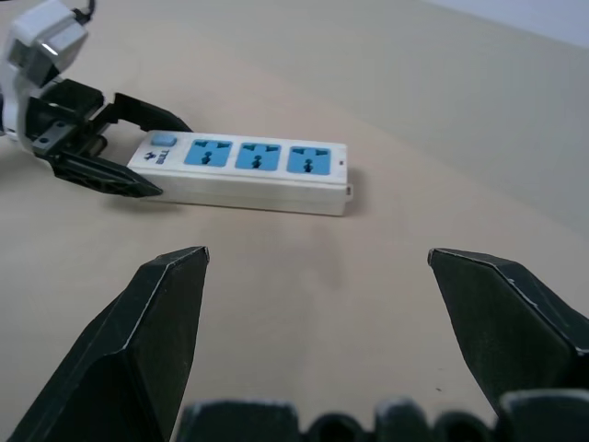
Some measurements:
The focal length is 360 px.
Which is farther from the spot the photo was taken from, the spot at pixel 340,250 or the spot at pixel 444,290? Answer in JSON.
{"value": "spot at pixel 340,250"}
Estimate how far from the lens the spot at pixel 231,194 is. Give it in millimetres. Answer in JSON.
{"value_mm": 274}
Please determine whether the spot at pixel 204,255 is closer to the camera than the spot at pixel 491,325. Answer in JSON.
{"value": false}
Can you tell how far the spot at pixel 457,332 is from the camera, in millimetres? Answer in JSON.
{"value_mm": 90}
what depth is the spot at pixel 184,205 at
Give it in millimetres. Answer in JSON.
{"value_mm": 283}
